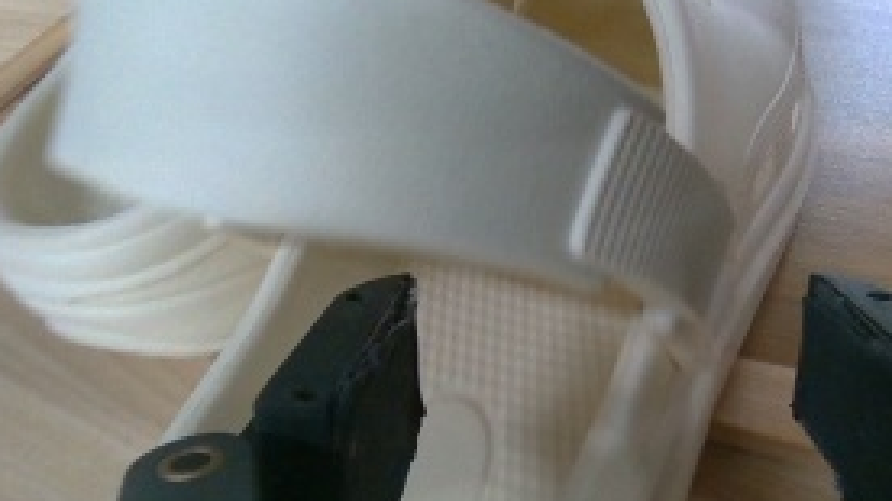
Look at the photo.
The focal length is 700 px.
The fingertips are 7 cm off the shelf.
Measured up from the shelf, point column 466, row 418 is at 0 cm.
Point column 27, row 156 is 6 cm above the shelf.
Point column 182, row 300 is 4 cm above the shelf.
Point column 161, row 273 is 5 cm above the shelf.
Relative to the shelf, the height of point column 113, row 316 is 4 cm.
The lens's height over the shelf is 16 cm.
